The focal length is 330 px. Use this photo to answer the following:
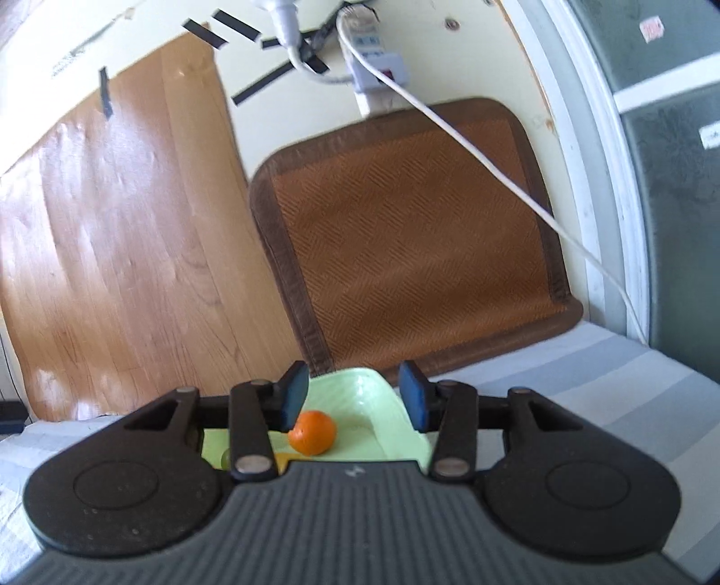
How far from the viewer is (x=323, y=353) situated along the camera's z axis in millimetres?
441

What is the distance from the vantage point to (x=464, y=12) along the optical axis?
1.164 ft

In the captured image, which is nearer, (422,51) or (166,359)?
(422,51)

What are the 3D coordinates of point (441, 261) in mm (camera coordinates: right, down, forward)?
(111, -35, 408)

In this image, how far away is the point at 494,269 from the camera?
1.342 feet

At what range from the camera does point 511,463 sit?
5.3cm

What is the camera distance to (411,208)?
1.299 feet

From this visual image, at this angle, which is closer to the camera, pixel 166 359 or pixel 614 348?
pixel 614 348

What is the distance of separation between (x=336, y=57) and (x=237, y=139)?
0.576 ft

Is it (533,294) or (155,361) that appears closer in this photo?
(533,294)

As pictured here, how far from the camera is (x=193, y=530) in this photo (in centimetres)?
3.7

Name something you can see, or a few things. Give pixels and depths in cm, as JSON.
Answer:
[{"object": "green tray", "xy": [396, 419], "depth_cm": 20.7}]

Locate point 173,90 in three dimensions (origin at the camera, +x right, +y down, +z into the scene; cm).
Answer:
(-26.7, -29.8, 38.8)

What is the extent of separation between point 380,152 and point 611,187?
32.4 cm

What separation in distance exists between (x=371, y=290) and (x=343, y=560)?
38.4cm

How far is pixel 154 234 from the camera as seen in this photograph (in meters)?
0.433

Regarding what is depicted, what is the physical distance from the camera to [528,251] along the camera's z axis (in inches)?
15.91

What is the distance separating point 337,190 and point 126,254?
34.6 centimetres
